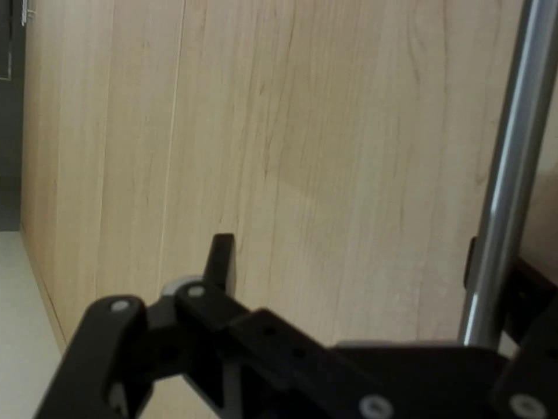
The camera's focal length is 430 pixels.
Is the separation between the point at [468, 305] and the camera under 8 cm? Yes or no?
No.
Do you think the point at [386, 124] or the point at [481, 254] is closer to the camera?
The point at [481, 254].
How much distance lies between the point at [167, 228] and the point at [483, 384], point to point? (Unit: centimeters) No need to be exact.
37 cm.
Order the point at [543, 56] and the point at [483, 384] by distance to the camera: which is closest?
The point at [483, 384].
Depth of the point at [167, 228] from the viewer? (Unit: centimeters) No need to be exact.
42 cm.
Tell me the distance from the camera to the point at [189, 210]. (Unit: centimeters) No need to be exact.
38 cm.
